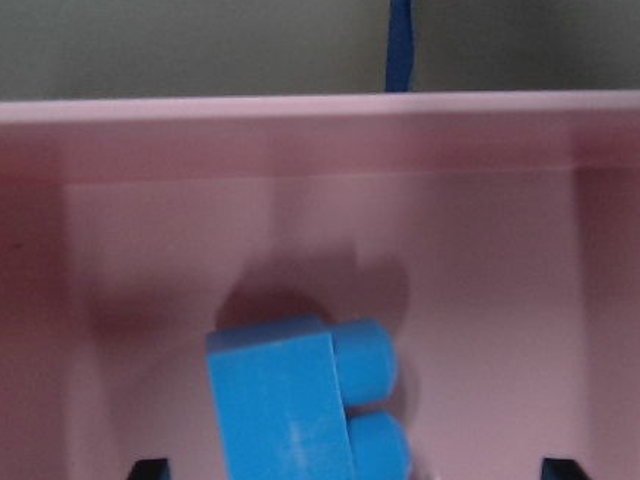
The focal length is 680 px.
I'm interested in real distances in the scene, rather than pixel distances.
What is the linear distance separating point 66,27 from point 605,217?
208mm

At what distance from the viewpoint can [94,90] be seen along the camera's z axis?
23.3cm

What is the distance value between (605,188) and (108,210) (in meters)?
0.183

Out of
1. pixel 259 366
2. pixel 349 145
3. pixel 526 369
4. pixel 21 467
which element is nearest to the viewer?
pixel 349 145

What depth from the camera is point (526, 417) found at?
0.848ft

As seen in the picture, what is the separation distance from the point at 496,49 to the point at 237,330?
14.0 cm

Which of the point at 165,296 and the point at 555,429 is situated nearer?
the point at 165,296

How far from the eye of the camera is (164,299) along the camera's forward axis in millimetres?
237

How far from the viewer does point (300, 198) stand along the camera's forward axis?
24.3cm

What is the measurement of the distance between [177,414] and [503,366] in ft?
0.397

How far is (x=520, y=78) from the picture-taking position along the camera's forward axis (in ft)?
0.837

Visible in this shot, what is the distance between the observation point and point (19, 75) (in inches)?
9.01

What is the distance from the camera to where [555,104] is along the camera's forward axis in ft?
0.498

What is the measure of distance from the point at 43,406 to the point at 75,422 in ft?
0.040

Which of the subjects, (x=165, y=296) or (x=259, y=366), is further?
(x=165, y=296)

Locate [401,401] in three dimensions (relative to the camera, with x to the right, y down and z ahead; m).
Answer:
(0.030, 0.060, 0.251)

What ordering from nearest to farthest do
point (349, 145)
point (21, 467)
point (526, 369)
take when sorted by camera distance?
point (349, 145), point (21, 467), point (526, 369)

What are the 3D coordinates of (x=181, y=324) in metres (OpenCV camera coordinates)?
(-0.049, 0.030, 0.238)

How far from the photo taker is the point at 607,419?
26.3 cm

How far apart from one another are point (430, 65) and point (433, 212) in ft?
0.179

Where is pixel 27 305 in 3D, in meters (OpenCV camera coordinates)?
(-0.100, 0.022, 0.230)

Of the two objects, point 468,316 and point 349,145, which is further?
point 468,316

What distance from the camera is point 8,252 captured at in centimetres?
22.8
